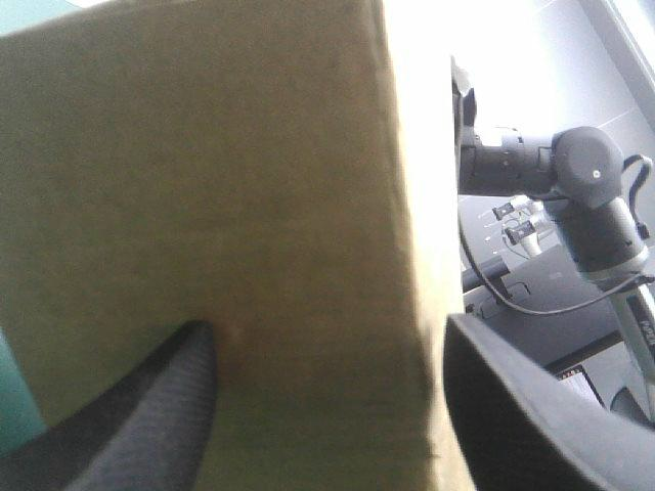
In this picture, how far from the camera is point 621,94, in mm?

2035 mm

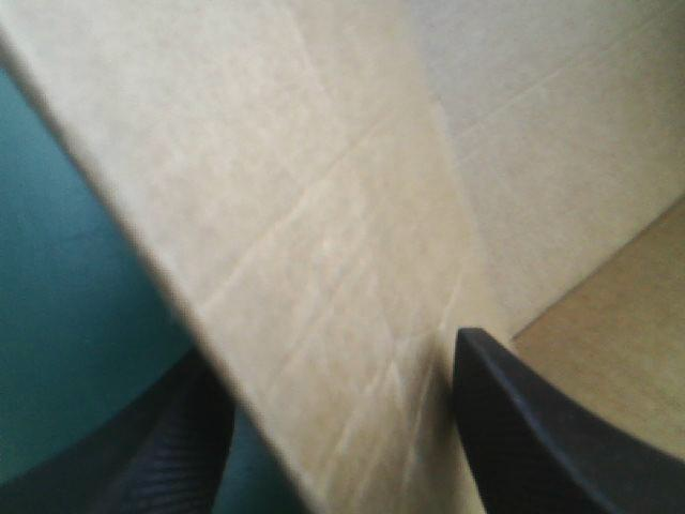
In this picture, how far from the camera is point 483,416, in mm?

100 mm

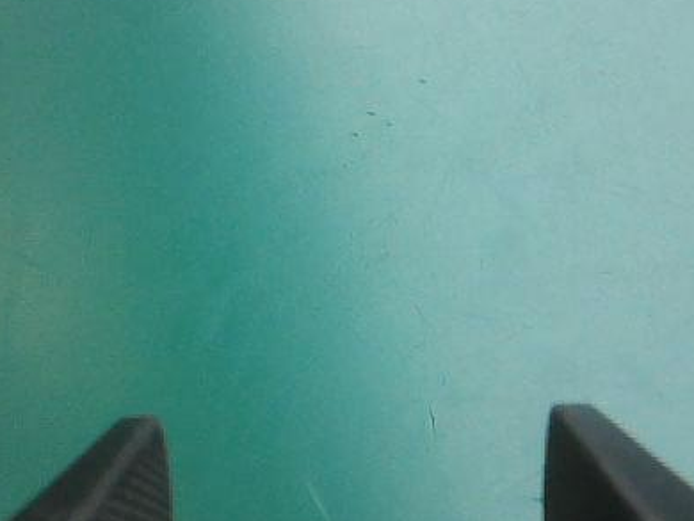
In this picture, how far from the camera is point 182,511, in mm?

349 mm

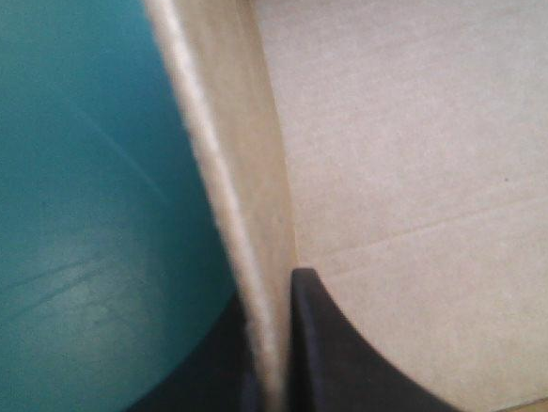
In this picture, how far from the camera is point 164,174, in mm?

179 mm

